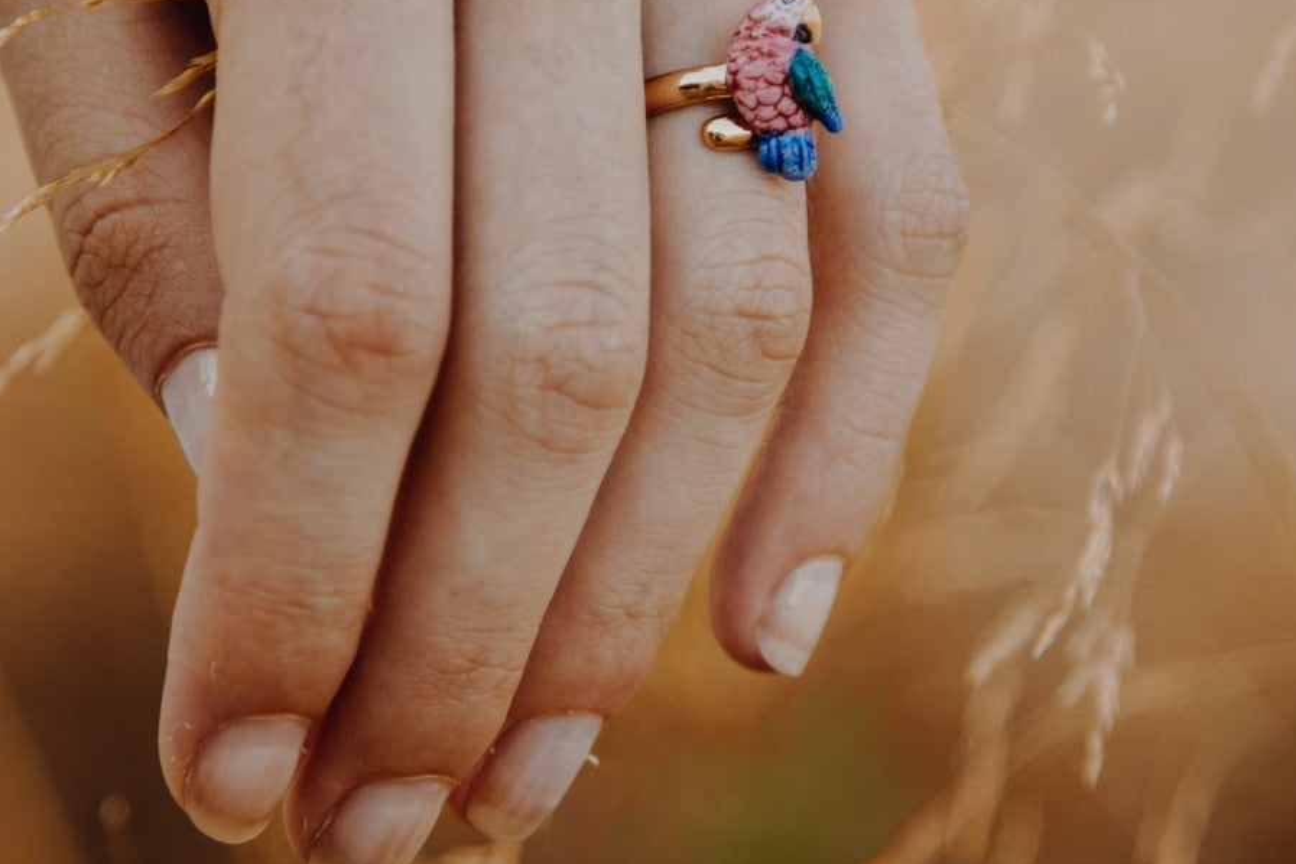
Input: distance camera the parrot ring at pixel (762, 87)
Use centimetres.
Output: About 14.6 centimetres from the camera.
